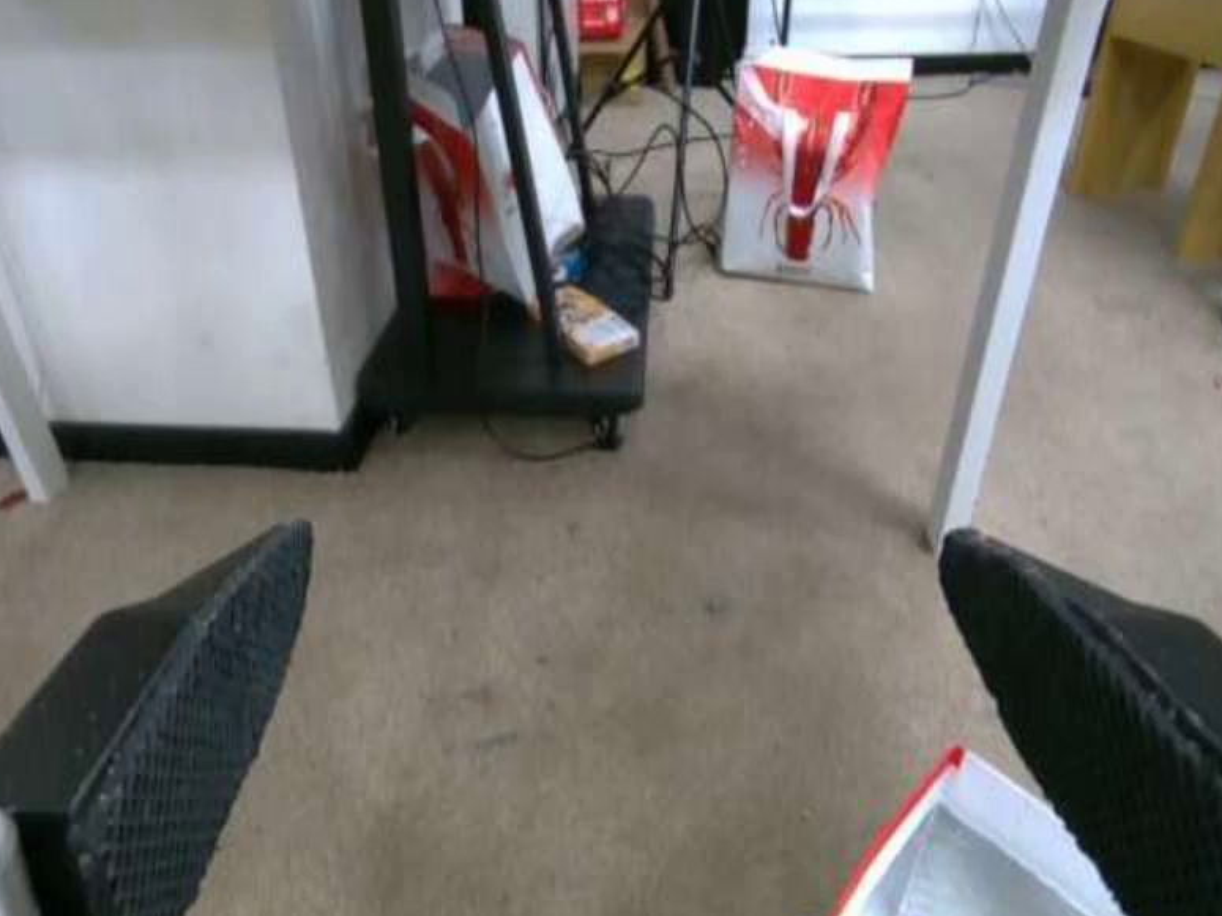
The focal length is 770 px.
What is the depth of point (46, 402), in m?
1.102
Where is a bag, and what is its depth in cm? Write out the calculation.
Position in the image: (815, 117)
Opposite edges: (731, 153), (878, 174)
Size in pixels = sqrt((878 - 731)^2 + (174 - 153)^2) = 148 px
Real size: about 26.0 cm
Depth = focal length * real size / size in pixels = 770 * 26.0 / 148 = 135.3 cm
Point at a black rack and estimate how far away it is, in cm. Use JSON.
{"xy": [442, 361], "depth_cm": 114.8}
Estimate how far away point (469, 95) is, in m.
1.033
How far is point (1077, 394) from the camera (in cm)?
116.9
